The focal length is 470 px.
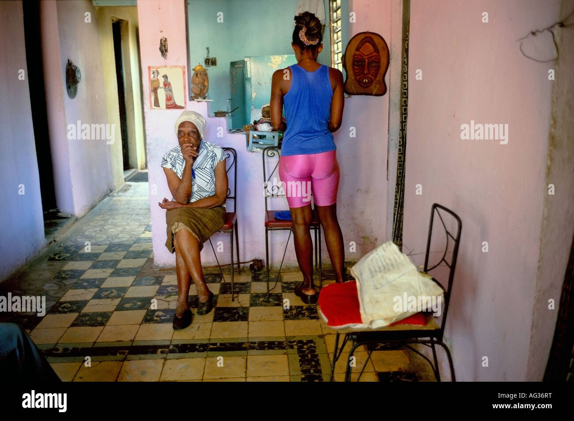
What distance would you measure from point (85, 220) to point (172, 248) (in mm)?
2832

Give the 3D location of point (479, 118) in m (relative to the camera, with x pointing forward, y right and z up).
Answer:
(1.94, 0.79, 0.38)

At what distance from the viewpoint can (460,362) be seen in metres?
2.18

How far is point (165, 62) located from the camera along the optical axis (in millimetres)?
3648

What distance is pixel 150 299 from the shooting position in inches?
134

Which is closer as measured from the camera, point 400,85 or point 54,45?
point 400,85

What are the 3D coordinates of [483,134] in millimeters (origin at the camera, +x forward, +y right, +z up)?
(1905, 795, 309)

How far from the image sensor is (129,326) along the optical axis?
3012 millimetres

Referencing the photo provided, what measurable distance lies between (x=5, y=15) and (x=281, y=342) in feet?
11.0

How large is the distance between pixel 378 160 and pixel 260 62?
2916 mm

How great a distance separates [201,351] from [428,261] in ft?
4.52

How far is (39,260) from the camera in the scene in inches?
164

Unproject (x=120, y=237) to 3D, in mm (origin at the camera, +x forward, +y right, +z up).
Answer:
(4824, -1711, -279)

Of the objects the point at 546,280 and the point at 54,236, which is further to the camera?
the point at 54,236

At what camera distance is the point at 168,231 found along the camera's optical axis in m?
3.15

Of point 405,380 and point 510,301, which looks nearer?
point 510,301

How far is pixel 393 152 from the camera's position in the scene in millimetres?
3637

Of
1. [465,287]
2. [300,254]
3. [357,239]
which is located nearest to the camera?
[465,287]

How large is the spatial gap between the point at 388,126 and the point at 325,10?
2.48m

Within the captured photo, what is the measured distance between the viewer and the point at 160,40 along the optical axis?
11.9 feet

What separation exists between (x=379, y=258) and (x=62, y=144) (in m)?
4.60

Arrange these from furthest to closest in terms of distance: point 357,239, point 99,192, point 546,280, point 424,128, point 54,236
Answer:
point 99,192 > point 54,236 > point 357,239 > point 424,128 > point 546,280

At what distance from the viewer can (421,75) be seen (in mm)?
2668
